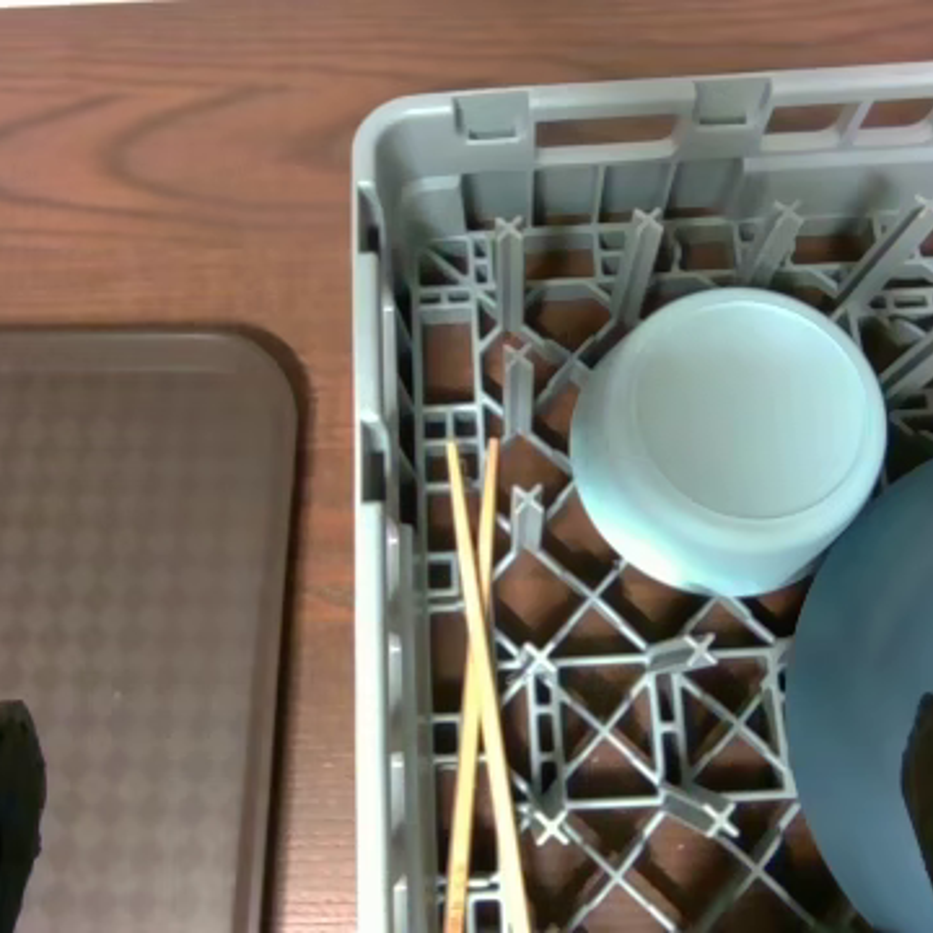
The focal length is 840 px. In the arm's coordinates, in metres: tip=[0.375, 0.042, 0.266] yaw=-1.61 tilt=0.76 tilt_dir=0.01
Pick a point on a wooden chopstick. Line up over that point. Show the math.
Wooden chopstick: at (480, 701)
Going straight down, the gripper lands at: (509, 754)
Offset right in the picture ≈ -0.011 m
Offset up in the picture ≈ 0.021 m
Picture right, in the arm's axes = (cos(yaw), sin(yaw)) = (cos(-1.61), sin(-1.61)) = (-0.039, -0.999)
Picture up, in the arm's axes = (-sin(yaw), cos(yaw)) = (0.999, -0.039)
Move = offset right × picture right + offset up × picture up = -0.011 × (-0.039, -0.999) + 0.021 × (0.999, -0.039) = (0.021, 0.010) m
New position = tip + move = (0.375, 0.042) + (0.021, 0.010) = (0.396, 0.052) m
Distance to move = √(0.021² + 0.010²) = 0.023 m
Lined up to begin with (within 0.02 m)? 0.023 ≥ 0.02, so no
